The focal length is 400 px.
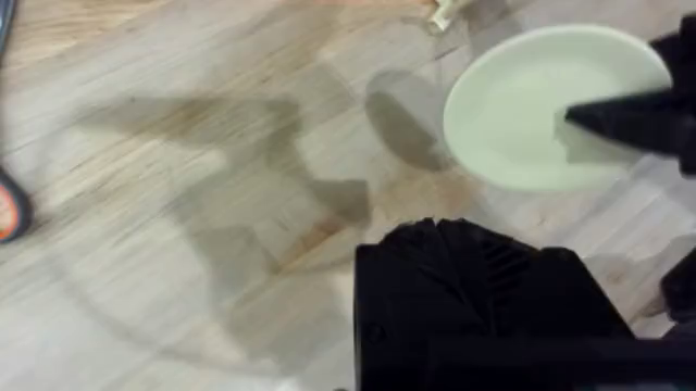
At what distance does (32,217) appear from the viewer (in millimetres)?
288

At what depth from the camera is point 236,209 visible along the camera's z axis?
0.331 metres

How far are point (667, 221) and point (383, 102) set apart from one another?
0.406 meters

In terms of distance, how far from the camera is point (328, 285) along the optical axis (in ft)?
1.194

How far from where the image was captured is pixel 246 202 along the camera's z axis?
0.333 metres

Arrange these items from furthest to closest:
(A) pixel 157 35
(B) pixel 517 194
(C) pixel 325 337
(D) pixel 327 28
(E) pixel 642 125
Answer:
(B) pixel 517 194 > (C) pixel 325 337 > (D) pixel 327 28 > (A) pixel 157 35 > (E) pixel 642 125

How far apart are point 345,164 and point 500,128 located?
0.158 m

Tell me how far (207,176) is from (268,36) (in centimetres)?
12.6

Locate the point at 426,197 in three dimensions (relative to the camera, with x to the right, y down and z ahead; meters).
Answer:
(0.080, -0.002, 0.387)

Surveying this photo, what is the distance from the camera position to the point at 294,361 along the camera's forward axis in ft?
1.183

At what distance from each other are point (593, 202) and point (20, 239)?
0.548 meters

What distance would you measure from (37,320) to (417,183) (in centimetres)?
33.0

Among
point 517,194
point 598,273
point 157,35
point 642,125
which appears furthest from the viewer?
point 598,273

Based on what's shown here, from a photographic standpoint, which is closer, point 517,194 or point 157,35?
point 157,35

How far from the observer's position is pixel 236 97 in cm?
32.3

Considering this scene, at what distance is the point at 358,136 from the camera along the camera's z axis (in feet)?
1.179

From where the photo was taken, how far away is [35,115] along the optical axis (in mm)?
282

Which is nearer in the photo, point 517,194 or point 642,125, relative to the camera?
point 642,125

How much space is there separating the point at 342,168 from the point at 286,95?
0.261 feet

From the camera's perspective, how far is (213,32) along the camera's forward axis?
1.028 feet

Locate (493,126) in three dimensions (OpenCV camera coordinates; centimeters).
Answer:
(8.4, -4.2, 22.5)

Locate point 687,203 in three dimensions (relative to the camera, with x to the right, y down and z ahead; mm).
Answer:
(437, 5, 504)
